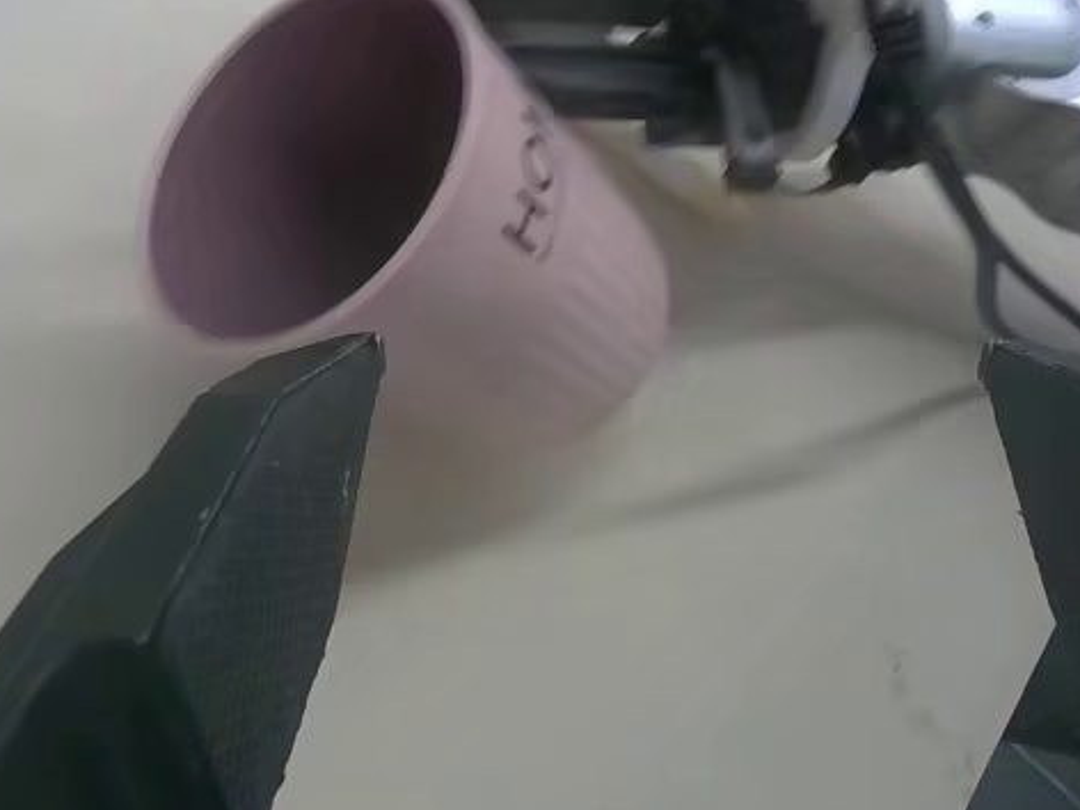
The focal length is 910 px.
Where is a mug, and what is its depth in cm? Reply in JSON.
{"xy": [543, 300], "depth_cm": 18.4}
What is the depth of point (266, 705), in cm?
6.9
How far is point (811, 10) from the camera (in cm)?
22.4
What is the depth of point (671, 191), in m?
0.301
